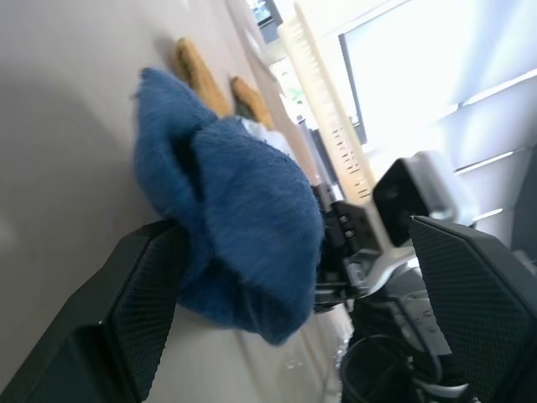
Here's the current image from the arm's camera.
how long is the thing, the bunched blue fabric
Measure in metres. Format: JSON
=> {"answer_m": 0.087}
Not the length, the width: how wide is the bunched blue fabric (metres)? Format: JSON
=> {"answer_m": 0.040}
